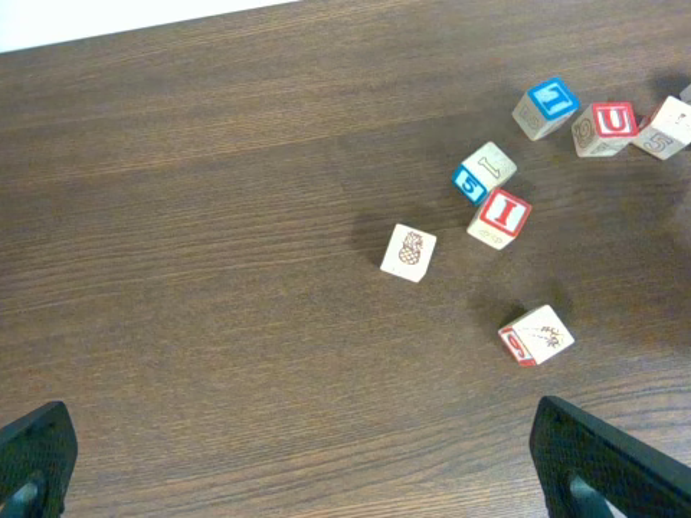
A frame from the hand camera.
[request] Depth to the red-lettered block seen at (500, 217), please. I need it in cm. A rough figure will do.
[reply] Close to 35 centimetres.
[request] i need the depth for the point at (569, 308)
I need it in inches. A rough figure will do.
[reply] That's 14 inches.
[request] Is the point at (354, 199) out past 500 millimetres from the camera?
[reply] nope
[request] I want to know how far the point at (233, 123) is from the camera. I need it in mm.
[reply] Roughly 399 millimetres from the viewpoint.
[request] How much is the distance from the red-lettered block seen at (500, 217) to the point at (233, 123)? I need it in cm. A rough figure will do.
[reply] Straight line: 23 centimetres.
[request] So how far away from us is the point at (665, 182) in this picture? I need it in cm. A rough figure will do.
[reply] Approximately 40 centimetres.
